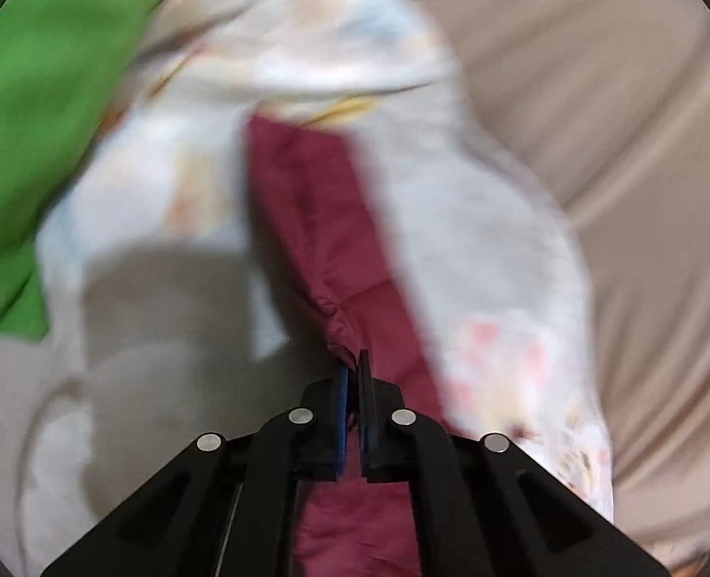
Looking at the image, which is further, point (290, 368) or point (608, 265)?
point (608, 265)

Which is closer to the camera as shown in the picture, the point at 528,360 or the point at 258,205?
the point at 258,205

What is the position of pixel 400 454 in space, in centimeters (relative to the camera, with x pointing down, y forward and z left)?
(4.2, 6.7, -1.2)

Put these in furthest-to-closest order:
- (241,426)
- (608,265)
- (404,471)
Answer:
(608,265), (241,426), (404,471)

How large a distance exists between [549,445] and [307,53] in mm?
498

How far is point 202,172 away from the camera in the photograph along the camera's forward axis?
14.9 cm

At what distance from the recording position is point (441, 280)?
0.255 metres

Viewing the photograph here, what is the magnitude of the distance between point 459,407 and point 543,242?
9.69 inches

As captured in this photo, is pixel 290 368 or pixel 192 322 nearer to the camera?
pixel 192 322

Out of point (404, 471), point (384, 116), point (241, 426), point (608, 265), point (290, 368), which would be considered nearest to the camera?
point (404, 471)

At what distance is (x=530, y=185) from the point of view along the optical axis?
34.5 cm

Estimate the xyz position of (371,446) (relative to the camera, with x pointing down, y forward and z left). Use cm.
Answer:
(4.1, 6.9, -0.4)

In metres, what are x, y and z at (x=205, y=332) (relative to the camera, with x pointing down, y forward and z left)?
(0.022, 0.133, 0.074)

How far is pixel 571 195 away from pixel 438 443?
1.397 ft

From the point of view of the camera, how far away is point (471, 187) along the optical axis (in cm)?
31.0

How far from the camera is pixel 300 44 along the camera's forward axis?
0.592 feet

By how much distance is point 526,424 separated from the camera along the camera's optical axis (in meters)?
0.267

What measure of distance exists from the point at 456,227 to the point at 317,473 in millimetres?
266

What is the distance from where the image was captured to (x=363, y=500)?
14.1 cm

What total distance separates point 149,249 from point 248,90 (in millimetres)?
138

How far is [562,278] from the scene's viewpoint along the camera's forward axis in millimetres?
331

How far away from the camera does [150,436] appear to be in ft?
0.311

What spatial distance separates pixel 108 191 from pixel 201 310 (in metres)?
0.085
